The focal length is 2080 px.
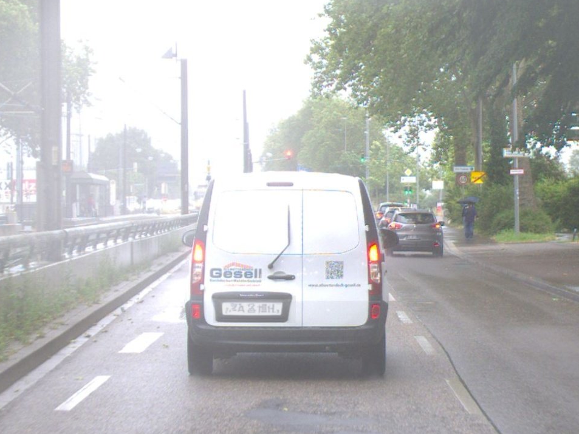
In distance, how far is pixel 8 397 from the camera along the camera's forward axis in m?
15.7

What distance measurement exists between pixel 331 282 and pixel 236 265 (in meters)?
0.80

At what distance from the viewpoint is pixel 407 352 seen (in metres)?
20.8

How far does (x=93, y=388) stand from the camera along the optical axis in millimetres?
16810

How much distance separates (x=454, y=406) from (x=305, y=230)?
241cm

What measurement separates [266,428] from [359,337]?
3.31 metres

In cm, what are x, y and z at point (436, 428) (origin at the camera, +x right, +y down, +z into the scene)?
(100, 143, 1417)

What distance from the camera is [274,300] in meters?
17.2

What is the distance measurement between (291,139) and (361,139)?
576mm

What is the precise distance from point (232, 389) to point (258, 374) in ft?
4.32

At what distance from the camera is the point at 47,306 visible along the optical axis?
2237 cm

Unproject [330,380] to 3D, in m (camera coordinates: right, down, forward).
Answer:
(0.34, 1.37, 17.49)

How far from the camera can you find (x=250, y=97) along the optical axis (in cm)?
1710

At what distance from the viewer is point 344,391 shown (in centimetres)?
1675

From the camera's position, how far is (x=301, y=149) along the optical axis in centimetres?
1720

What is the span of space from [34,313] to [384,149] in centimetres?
573

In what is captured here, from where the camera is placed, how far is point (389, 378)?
17.2m

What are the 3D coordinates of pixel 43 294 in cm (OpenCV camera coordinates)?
(-261, 82, 2205)
